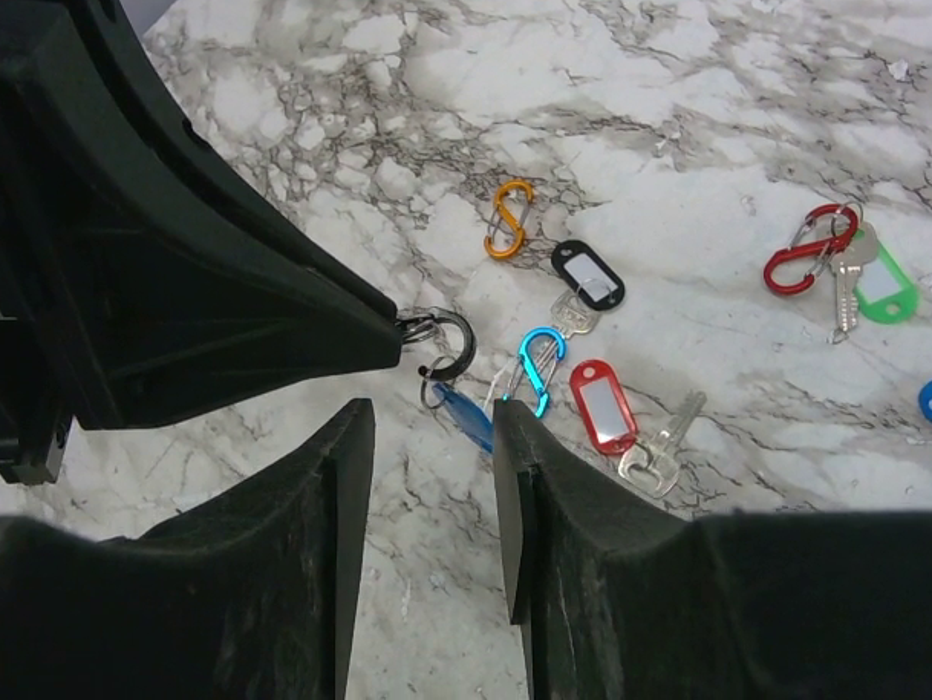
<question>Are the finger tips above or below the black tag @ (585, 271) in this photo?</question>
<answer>below</answer>
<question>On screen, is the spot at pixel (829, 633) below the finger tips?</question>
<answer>yes</answer>
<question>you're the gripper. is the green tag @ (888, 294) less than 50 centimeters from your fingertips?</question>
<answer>yes</answer>
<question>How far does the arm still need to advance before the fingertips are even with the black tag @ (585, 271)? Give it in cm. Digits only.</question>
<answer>14.4</answer>
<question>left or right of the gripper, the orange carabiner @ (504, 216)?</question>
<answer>right</answer>
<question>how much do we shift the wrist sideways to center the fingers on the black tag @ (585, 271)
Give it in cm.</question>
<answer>7.4 right</answer>
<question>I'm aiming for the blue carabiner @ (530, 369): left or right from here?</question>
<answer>right</answer>
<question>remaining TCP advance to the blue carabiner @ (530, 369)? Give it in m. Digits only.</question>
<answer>0.097</answer>
